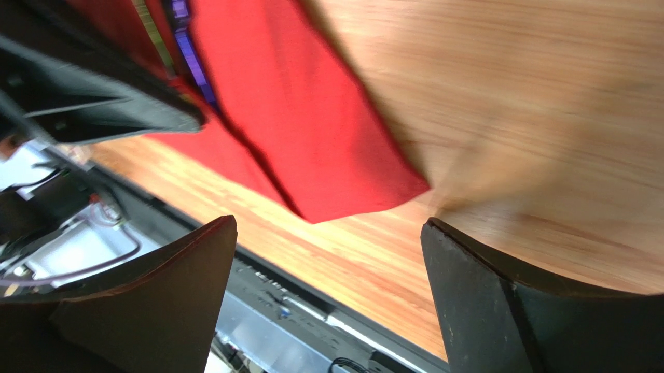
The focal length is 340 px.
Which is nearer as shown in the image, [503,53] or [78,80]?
[503,53]

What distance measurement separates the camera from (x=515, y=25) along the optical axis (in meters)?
0.09

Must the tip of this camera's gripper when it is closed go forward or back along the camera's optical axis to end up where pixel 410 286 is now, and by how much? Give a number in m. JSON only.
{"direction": "forward", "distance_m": 0.052}

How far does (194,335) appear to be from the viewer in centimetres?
10.7

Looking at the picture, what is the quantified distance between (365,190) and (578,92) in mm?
93

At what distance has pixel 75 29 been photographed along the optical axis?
152 millimetres

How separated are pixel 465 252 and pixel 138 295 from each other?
0.291 feet

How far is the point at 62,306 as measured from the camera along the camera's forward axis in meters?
0.06

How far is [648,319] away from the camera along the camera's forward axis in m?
0.05

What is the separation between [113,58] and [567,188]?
20.0cm

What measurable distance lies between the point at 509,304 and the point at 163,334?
0.284 feet

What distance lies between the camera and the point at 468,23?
9.4 centimetres

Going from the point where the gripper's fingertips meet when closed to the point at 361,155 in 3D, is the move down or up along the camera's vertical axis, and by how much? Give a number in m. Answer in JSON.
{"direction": "up", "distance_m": 0.030}

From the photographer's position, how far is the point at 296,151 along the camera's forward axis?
173 mm

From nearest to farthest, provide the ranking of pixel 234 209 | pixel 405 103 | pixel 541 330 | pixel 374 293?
pixel 541 330, pixel 405 103, pixel 374 293, pixel 234 209

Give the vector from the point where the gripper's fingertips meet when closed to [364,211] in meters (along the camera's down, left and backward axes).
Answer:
(-0.003, -0.020, -0.025)

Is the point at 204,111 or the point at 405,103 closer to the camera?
the point at 405,103

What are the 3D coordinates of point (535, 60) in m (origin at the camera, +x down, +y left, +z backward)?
(-0.034, -0.057, -0.091)

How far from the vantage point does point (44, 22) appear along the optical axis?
146 millimetres

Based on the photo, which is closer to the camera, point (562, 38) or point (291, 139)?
point (562, 38)

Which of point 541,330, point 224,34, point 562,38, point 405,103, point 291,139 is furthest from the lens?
point 291,139

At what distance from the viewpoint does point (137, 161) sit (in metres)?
0.34

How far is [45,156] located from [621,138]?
700mm

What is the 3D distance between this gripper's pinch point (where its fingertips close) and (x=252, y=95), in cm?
7.3

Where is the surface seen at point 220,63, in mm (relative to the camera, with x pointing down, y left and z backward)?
(-59, 53, -163)

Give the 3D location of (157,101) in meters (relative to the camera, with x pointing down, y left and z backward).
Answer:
(-0.042, 0.086, -0.168)

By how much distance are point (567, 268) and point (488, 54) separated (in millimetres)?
90
